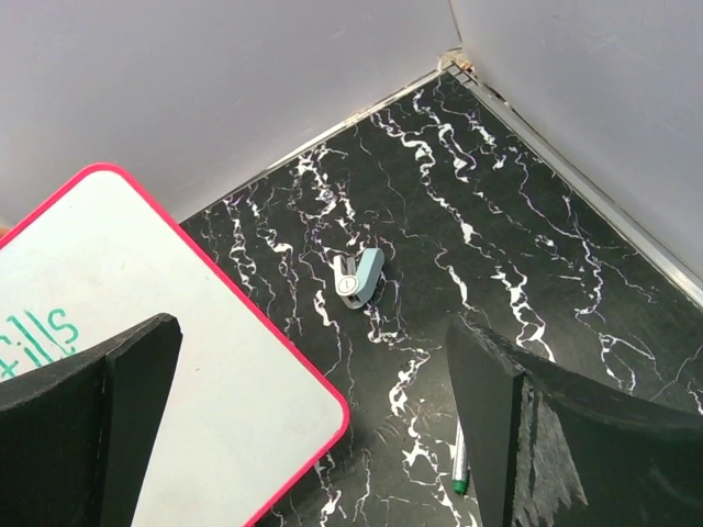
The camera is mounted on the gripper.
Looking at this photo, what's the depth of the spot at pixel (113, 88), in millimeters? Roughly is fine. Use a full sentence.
From the viewpoint of this photo, the spot at pixel (113, 88) is 626 mm away.

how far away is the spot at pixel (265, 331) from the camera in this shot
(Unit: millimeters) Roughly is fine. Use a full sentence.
The z-distance from the camera to the spot at pixel (265, 331) is 382 mm.

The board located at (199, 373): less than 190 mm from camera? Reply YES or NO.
NO

